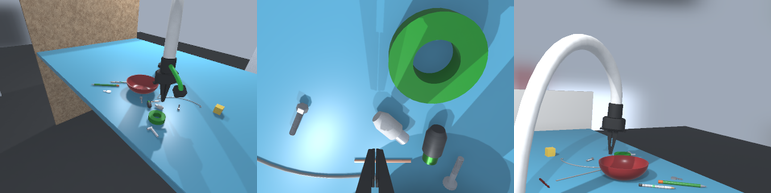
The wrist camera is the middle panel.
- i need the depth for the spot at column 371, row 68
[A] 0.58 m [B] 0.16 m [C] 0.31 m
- B
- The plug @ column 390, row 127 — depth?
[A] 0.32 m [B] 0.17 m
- B
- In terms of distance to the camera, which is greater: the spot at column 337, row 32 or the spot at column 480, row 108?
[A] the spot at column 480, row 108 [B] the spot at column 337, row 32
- A
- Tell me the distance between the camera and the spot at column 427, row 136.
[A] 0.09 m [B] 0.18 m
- B
